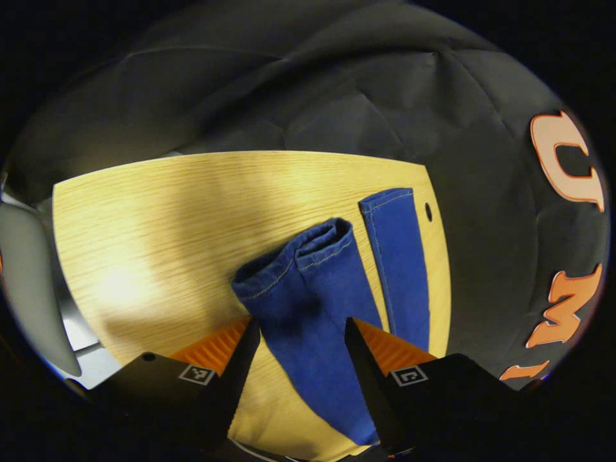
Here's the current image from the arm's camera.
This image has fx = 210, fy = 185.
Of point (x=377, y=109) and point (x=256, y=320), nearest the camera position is point (x=256, y=320).
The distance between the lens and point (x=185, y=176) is 12.8 cm.
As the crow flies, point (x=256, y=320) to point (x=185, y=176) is 13.6 cm.
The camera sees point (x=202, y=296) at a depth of 12.3 cm.
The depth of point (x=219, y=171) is 14.8 cm.
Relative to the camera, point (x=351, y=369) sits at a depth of 18.7 cm.
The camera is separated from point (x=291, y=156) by 20.1 cm.
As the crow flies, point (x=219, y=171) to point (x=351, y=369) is 27.3 cm.
